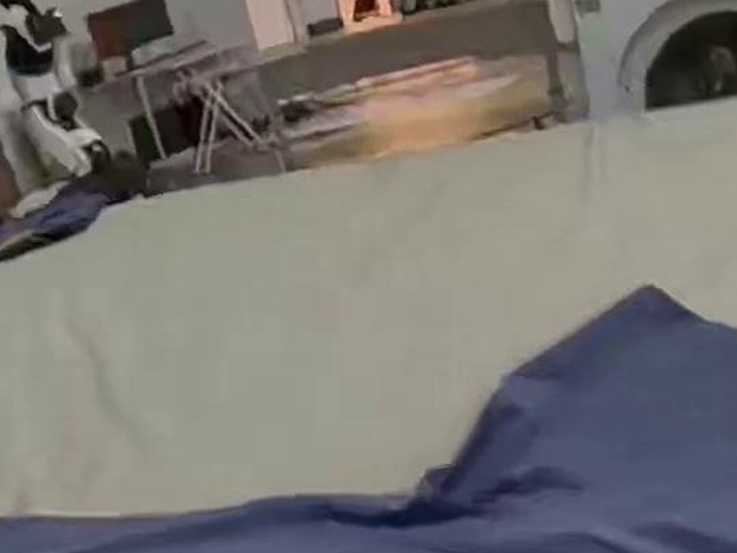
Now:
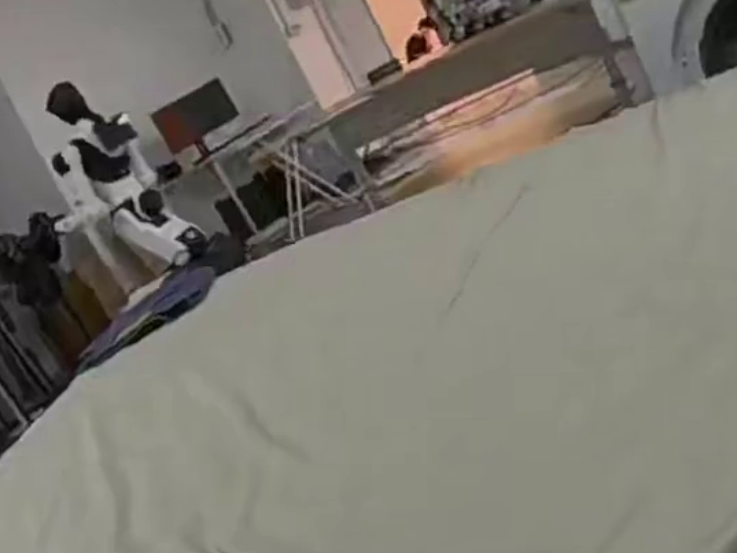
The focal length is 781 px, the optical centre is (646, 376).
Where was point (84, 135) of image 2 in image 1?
[15, 22]
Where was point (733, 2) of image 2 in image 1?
[691, 36]
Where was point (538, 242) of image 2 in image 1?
[443, 251]
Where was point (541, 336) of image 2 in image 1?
[427, 363]
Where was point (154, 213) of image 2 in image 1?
[66, 117]
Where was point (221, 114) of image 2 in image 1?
[156, 31]
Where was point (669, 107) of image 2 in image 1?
[605, 133]
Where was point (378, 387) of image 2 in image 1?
[245, 379]
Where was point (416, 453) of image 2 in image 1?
[272, 468]
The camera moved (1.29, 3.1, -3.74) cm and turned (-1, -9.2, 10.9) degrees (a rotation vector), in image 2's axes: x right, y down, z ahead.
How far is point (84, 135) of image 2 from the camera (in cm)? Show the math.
In image 1: (15, 22)
Lens distortion: too large to triangulate
Depth by eye: about 327.4 cm
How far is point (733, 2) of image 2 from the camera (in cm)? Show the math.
In image 1: (691, 36)
Lens distortion: too large to triangulate
Depth by eye: about 151.7 cm
